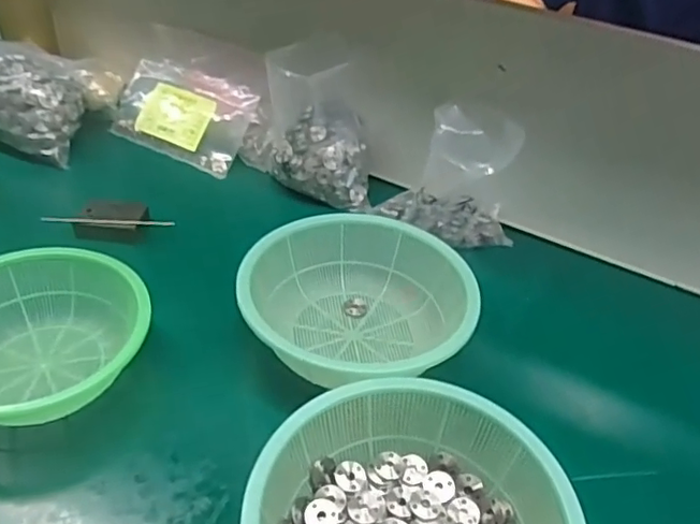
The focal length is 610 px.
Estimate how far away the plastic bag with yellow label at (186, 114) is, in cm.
74.6
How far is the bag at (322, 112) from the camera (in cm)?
65.1
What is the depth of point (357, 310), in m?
0.48
